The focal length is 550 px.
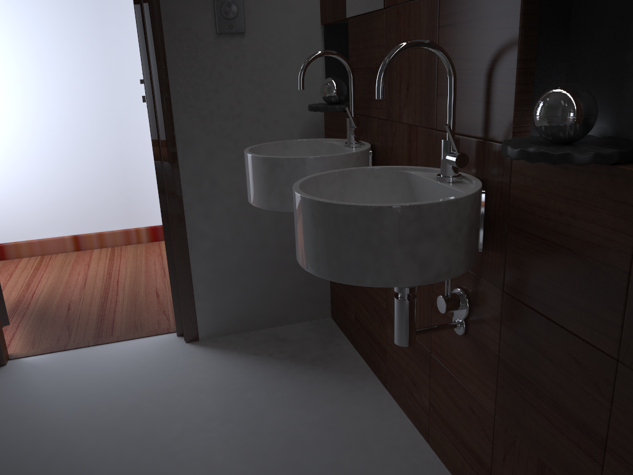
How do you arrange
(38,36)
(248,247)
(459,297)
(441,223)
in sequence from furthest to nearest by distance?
1. (38,36)
2. (248,247)
3. (459,297)
4. (441,223)

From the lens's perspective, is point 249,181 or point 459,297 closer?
point 459,297

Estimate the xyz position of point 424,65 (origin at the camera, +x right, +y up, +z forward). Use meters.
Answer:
(0.28, 0.44, 1.41)

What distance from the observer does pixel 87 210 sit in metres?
3.61

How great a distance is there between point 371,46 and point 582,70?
79 cm

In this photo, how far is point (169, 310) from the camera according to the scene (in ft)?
8.81

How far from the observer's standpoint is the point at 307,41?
2.17m

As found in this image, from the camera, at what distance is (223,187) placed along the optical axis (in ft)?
7.32

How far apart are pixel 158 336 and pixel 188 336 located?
0.54 feet

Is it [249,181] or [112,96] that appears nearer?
[249,181]

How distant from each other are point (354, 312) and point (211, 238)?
66 centimetres

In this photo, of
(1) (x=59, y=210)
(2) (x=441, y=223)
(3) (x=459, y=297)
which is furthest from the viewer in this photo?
(1) (x=59, y=210)

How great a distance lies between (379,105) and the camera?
67.5 inches

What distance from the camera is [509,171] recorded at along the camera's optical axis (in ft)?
3.68

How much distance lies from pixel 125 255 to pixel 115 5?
5.04 ft

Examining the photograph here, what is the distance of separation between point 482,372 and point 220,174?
1321 mm

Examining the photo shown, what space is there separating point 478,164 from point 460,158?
0.06m

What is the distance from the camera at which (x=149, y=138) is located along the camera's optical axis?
3.60 meters

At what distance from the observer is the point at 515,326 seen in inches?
46.2

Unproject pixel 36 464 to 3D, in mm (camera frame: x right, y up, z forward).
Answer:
(-853, -691, 1667)

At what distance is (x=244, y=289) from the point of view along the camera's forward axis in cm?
238

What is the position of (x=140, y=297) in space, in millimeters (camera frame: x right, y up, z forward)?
(-916, -314, 2854)

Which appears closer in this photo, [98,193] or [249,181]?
[249,181]
